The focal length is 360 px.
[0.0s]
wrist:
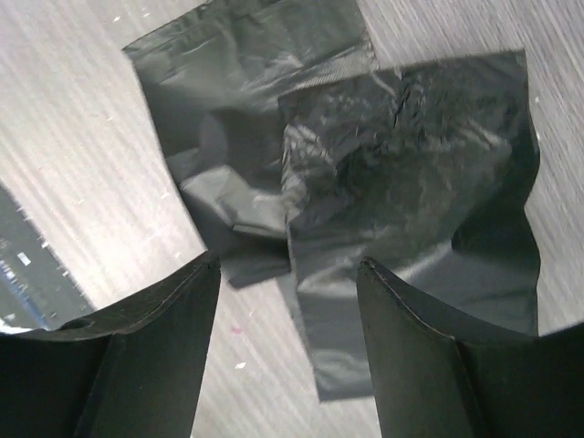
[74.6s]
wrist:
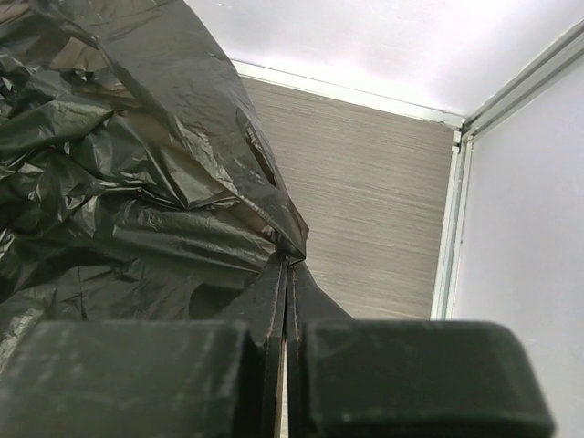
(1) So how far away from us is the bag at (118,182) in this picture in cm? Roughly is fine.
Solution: I'd say 19 cm.
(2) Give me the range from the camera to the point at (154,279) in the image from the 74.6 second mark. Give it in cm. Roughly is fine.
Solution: I'd estimate 18 cm.
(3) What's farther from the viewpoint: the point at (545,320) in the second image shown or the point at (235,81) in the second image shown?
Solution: The point at (545,320) in the second image shown, it's more distant.
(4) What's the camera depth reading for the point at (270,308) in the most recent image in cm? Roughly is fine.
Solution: 9 cm.
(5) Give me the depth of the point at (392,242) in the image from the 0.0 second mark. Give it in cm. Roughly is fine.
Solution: Maybe 23 cm.
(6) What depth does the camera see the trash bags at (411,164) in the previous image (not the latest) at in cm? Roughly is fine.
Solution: Looks like 22 cm.
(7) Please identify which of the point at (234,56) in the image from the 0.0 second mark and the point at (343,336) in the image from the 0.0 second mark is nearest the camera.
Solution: The point at (234,56) in the image from the 0.0 second mark is closer.
